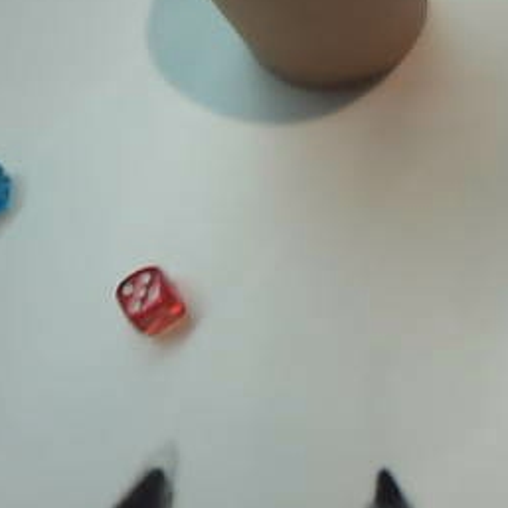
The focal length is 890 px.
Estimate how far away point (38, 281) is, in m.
0.230
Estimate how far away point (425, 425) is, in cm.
19.7
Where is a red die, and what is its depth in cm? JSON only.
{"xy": [149, 303], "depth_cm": 21.0}
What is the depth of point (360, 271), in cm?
21.6
